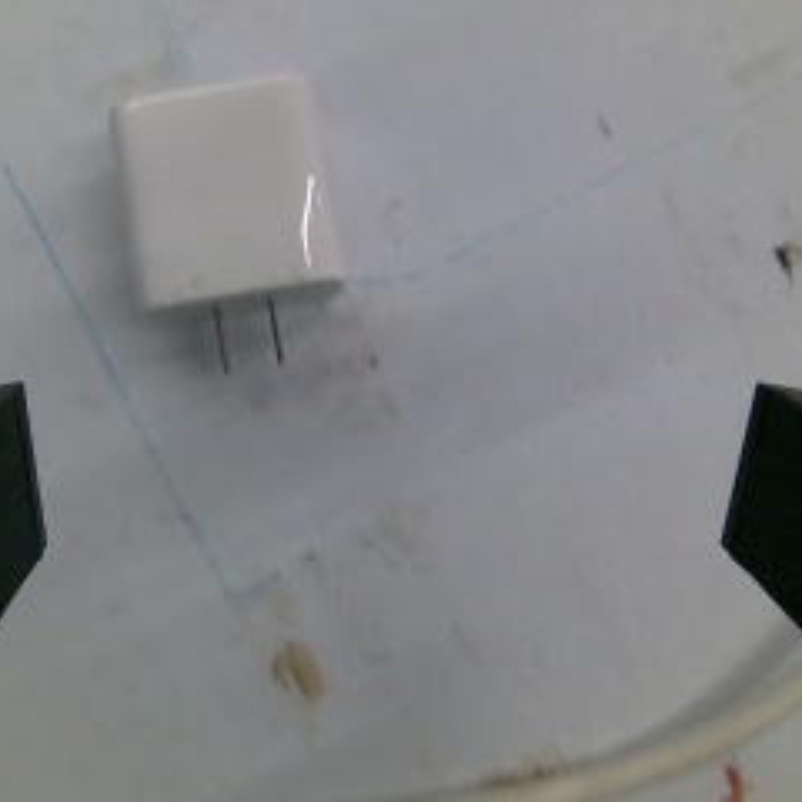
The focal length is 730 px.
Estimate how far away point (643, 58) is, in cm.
19.0
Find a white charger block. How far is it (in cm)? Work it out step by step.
Position in the image: (215, 142)
Opposite edges: (210, 90), (241, 298)
Apparent size = √((241 - 210)² + (298 - 90)²) = 210 px
Actual size ≈ 4.7 cm
Distance from the camera = focal length × actual size / apparent size = 730 × 4.7 / 210 = 16.3 cm
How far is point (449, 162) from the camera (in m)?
0.188
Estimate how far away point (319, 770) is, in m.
0.179
